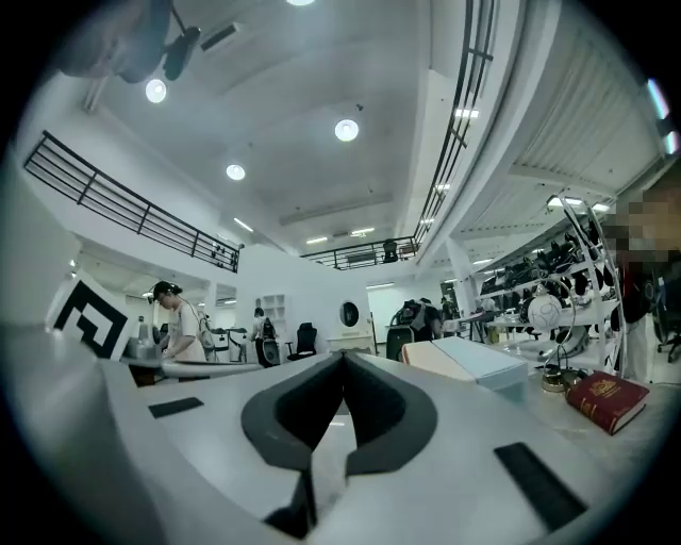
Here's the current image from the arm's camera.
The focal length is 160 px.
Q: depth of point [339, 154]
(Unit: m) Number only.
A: 4.36
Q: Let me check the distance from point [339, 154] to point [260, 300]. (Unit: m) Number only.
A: 4.93
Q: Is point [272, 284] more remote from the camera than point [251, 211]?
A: No
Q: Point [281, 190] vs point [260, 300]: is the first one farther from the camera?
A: Yes
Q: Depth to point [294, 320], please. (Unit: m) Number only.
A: 3.74
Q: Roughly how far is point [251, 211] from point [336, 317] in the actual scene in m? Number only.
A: 5.72
